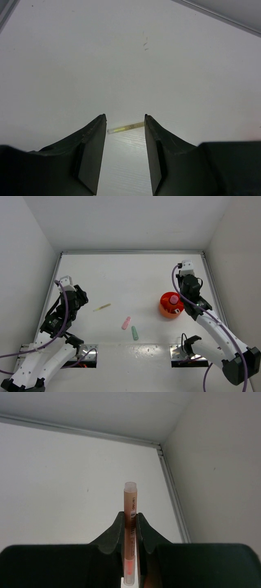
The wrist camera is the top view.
[request] How far is the yellow stick near (125,128) in front of your fingers, counting only the gripper's forward direction, in cm?
[reply] 10.9 cm
